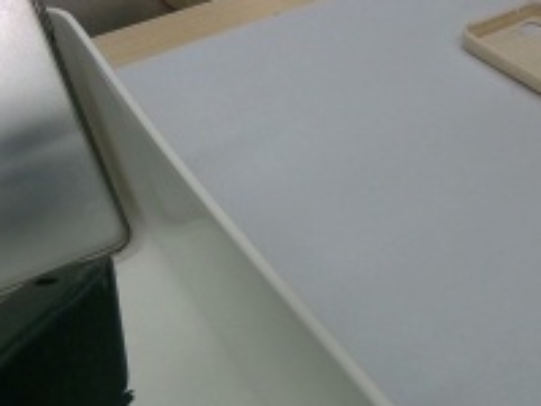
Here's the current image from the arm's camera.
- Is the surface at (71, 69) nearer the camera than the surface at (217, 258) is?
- no
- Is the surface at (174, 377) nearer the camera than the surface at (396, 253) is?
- yes
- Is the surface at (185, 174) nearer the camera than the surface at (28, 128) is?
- yes
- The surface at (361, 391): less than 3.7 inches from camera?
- no
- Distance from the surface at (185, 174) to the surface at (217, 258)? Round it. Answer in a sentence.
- In the real scene, the surface at (217, 258) and the surface at (185, 174) are separated by 1 inch, point to point.
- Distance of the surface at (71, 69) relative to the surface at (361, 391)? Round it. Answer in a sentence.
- The surface at (361, 391) and the surface at (71, 69) sit about 8 inches from each other.
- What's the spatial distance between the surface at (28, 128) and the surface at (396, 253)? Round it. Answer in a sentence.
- A string stretched from the surface at (28, 128) to the surface at (396, 253) would measure 7 inches.
